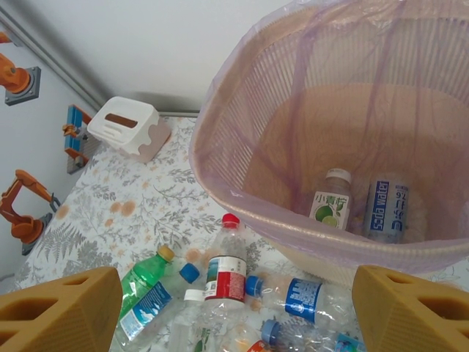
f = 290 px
Project the centers of the red-capped bottle at x=227, y=260 and the lime-label bottle at x=331, y=202 onto the image's horizontal axis. Which end of the resulting interval, right or left, comes from the lime-label bottle at x=331, y=202?

Right.

To push the lime-label bottle at x=331, y=202 off the farther of the photo's left and right edges, which side of it do I poke, right or left?

Right.

